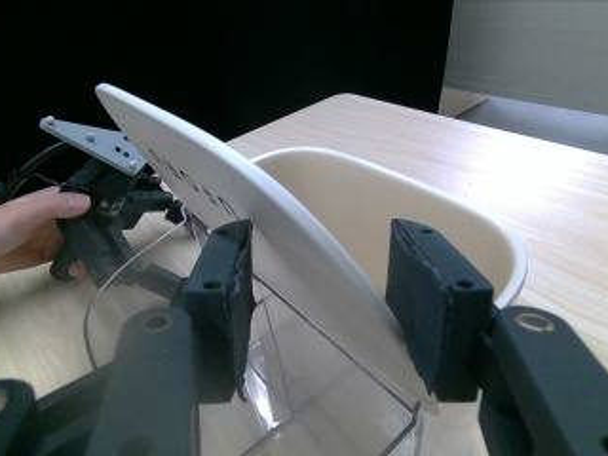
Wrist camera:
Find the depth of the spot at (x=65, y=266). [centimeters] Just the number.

37.0

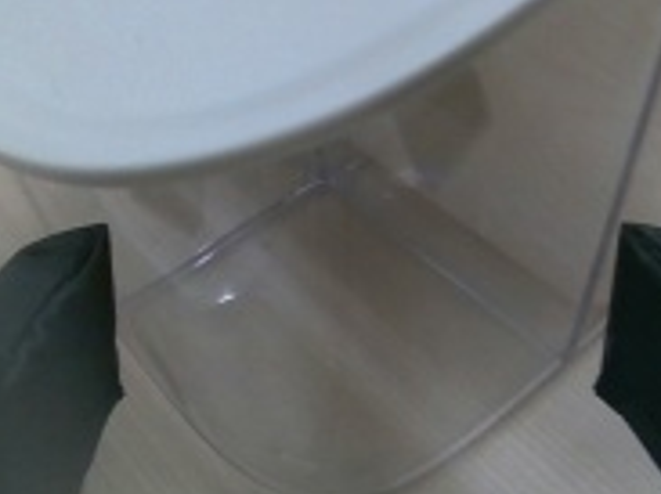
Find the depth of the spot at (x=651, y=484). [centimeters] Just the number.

16.6

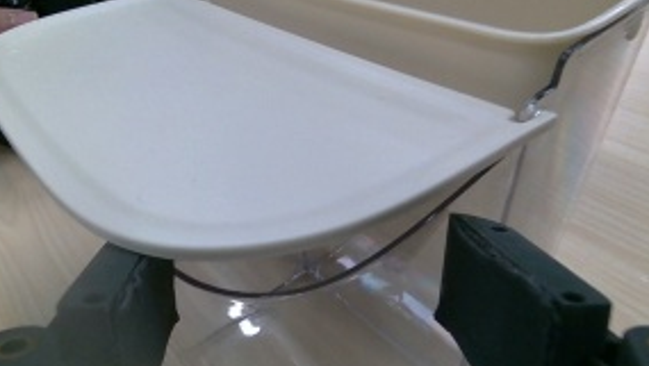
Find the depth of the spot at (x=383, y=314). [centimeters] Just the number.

22.2

